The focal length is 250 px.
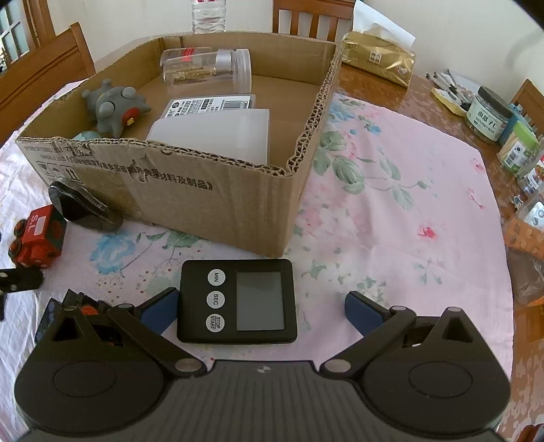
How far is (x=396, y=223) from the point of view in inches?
7.08

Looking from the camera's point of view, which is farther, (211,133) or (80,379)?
(211,133)

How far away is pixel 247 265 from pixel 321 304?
0.169ft

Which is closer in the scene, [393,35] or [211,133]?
[211,133]

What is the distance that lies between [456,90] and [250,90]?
43.7cm

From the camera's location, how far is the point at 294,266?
160mm

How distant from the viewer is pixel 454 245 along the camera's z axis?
0.17 m

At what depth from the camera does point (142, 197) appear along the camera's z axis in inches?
5.46

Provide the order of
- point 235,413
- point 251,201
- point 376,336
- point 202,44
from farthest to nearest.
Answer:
point 202,44 → point 251,201 → point 376,336 → point 235,413

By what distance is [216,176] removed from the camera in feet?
0.34

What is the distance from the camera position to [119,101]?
7.23 inches

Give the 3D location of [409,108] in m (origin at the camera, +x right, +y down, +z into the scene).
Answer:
(0.206, -0.179, 0.286)

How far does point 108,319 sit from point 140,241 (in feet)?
0.33

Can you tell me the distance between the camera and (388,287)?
153 mm

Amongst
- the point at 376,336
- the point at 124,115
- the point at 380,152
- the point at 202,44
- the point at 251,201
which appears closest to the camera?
the point at 376,336

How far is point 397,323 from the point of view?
0.08 meters

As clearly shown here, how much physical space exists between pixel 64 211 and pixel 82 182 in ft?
0.12

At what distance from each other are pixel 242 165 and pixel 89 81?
0.25 metres

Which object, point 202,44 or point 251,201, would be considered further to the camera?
point 202,44

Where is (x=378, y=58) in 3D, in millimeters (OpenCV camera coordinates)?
(186, -287, 309)

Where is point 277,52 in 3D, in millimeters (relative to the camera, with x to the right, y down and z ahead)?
(16, -219, 249)

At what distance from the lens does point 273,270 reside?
0.15m

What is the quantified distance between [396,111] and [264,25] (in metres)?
1.03
